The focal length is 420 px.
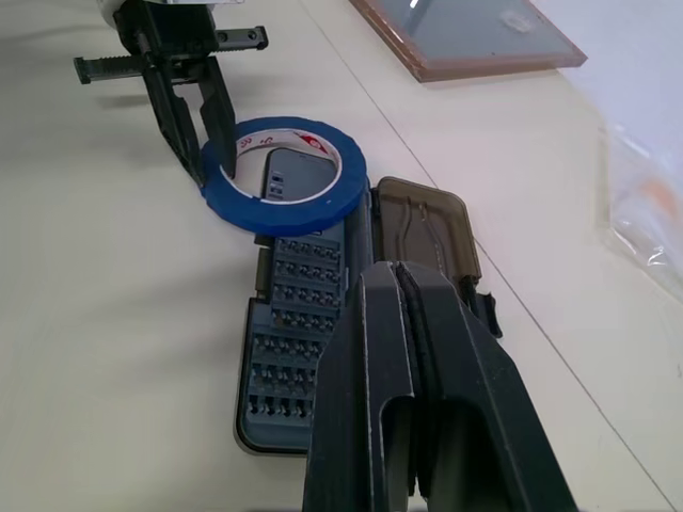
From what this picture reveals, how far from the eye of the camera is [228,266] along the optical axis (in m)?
0.268

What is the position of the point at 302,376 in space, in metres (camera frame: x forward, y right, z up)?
(0.230, -0.018, -0.066)

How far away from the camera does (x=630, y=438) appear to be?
0.317 m

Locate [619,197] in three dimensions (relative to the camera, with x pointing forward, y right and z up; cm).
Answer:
(50.5, 34.3, 7.0)

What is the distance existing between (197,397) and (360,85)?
359mm

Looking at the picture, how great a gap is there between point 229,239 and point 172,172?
6.4 cm

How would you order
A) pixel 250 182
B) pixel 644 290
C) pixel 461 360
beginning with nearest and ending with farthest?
1. pixel 461 360
2. pixel 250 182
3. pixel 644 290

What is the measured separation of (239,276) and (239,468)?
111mm

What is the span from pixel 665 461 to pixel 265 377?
0.319 meters

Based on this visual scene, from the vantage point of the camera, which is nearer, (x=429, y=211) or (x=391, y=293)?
(x=391, y=293)

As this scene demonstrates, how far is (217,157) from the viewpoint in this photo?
0.287 m

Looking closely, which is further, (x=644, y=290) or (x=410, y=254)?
(x=644, y=290)

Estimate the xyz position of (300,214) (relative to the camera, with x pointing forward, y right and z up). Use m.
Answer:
(0.277, -0.023, 0.027)

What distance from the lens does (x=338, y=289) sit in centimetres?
27.2

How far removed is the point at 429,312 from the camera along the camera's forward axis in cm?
6.9

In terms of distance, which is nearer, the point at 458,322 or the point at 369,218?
the point at 458,322

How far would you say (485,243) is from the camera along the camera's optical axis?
1.259 feet

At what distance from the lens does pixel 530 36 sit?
2.303ft

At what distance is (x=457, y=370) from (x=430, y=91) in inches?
19.45

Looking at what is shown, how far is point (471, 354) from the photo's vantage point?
6.3 centimetres

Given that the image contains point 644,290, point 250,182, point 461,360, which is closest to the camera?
point 461,360

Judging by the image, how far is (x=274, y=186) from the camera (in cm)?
29.7

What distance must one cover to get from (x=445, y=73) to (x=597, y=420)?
40.7 centimetres
